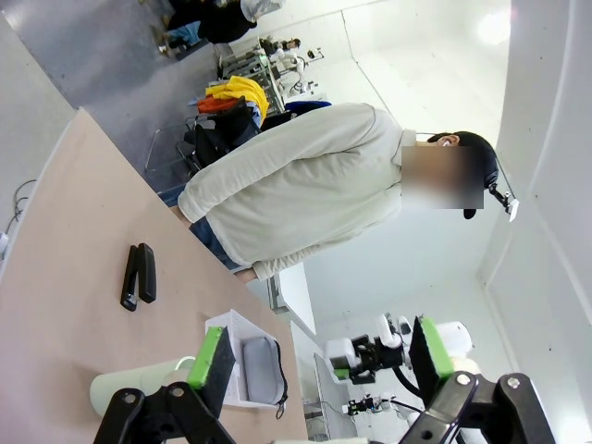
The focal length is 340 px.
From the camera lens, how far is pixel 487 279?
9.785 ft

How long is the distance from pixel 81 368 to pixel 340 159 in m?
0.751

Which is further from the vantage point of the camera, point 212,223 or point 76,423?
point 212,223

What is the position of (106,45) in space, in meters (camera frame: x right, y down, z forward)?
(-1.306, -1.254, 1.818)

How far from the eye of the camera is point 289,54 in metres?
3.577

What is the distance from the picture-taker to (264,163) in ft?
2.780

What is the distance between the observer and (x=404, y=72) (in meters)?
3.494

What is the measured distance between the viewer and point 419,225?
2697 millimetres

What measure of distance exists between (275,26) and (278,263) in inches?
133.65

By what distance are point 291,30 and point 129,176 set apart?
142.94 inches

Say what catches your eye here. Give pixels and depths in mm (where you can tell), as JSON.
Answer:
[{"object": "basket", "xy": [227, 324]}, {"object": "cup", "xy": [118, 385]}, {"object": "stapler", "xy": [140, 276], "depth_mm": 508}, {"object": "pouch", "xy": [261, 371], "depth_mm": 786}]

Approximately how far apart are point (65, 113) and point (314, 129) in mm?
1411

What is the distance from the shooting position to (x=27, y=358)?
276 mm

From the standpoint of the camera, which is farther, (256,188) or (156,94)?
(156,94)

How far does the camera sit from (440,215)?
8.587ft

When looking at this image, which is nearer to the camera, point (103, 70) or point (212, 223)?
point (212, 223)

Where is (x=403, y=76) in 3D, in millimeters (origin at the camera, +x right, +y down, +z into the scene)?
(1245, -1742, 3468)

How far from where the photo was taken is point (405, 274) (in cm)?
313.1
